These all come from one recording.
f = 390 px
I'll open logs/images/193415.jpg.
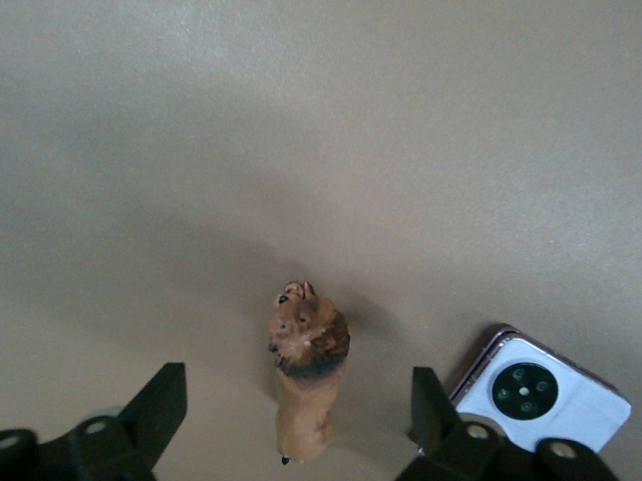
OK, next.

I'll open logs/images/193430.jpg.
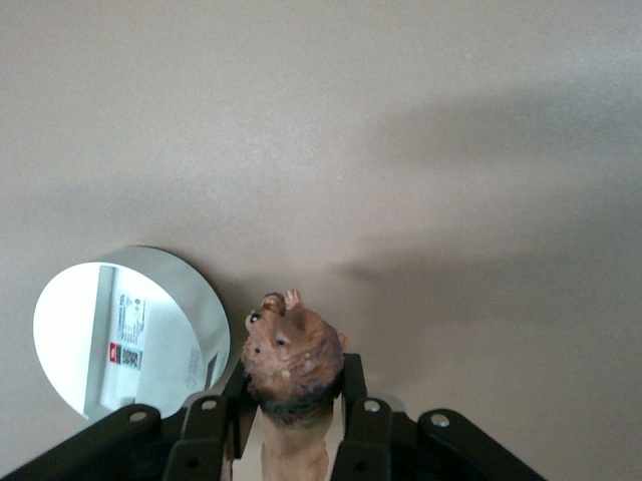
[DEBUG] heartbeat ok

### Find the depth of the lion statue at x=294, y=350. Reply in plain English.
Roughly 11.6 centimetres.

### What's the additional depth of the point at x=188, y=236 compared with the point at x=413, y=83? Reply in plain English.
Roughly 4.5 centimetres farther from the camera.

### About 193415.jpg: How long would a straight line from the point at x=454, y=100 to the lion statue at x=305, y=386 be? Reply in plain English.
It comes to 14.8 centimetres.

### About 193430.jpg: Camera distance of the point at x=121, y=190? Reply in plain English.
24.7 centimetres from the camera.

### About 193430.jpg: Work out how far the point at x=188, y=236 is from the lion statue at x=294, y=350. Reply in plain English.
Roughly 15.6 centimetres.

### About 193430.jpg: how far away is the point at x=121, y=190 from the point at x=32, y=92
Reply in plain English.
Close to 8.2 centimetres.

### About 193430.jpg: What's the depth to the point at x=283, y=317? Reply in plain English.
It's about 12.4 centimetres away.

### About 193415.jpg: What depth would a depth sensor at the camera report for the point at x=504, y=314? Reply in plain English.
Approximately 20.0 centimetres.

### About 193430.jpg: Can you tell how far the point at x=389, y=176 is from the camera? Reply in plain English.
Roughly 21.4 centimetres from the viewpoint.

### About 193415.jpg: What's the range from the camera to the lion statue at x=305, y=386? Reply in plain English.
The lion statue at x=305, y=386 sits about 15.8 centimetres away.

